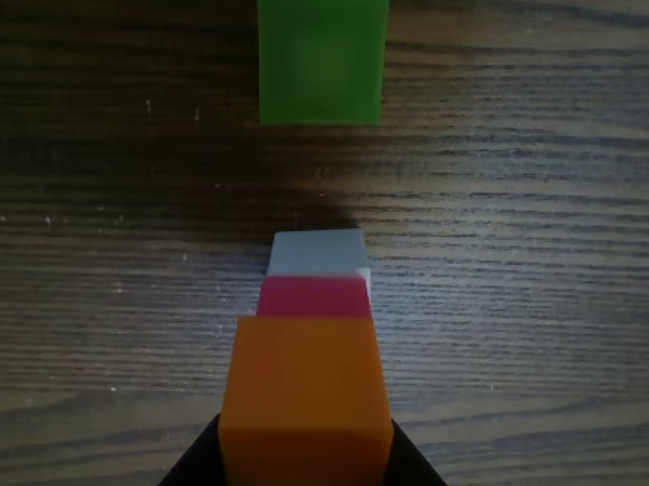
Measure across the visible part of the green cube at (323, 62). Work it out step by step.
True size ≈ 2.5 cm
Opposite edges: (260, 62), (383, 62)
Apparent size = 383 - 260 = 123 px
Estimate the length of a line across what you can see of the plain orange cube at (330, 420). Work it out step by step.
True size ≈ 2.8 cm
Opposite edges: (220, 420), (390, 420)
Apparent size = 390 - 220 = 170 px
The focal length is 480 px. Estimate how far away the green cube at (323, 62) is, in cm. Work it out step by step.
Depth = focal length * true size / apparent size = 480 * 2.5 / 123 = 9.8 cm
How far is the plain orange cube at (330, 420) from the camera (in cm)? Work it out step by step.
Depth = focal length * true size / apparent size = 480 * 2.8 / 170 = 7.9 cm
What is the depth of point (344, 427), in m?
0.077
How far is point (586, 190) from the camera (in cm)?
13.4
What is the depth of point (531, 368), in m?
0.161
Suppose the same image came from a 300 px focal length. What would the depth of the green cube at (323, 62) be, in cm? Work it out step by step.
Depth = focal length * true size / apparent size = 300 * 2.5 / 123 = 6.1 cm
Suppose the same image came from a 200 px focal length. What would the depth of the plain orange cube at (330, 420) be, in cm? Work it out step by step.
Depth = focal length * true size / apparent size = 200 * 2.8 / 170 = 3.3 cm
